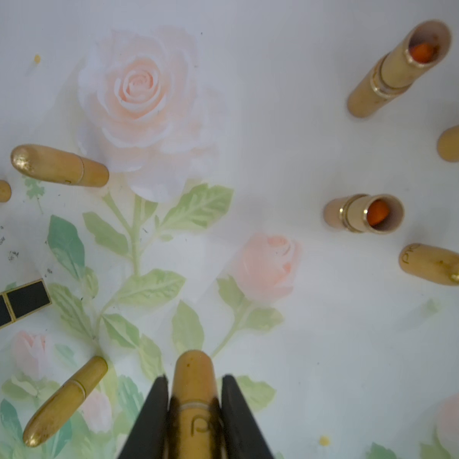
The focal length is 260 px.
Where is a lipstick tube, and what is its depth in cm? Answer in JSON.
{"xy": [395, 72], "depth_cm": 11.5}
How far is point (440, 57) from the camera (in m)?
0.104
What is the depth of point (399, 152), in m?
0.159
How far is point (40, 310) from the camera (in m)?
0.215
